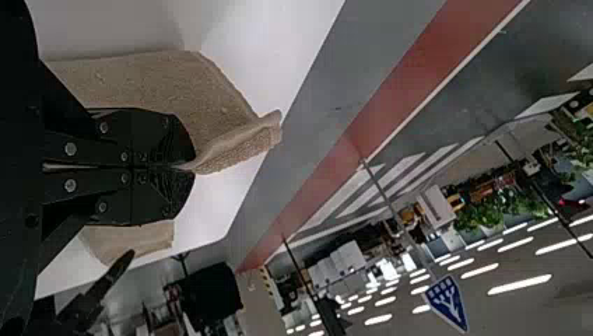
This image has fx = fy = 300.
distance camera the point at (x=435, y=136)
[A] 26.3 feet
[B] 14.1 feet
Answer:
[B] 14.1 feet
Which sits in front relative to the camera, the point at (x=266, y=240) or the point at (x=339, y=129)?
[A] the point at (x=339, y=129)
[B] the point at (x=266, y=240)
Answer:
[A] the point at (x=339, y=129)
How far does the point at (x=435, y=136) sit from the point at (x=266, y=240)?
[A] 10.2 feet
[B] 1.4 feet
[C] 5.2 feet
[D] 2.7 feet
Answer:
[A] 10.2 feet
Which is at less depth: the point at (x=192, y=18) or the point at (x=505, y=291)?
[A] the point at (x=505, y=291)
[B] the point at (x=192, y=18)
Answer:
[B] the point at (x=192, y=18)
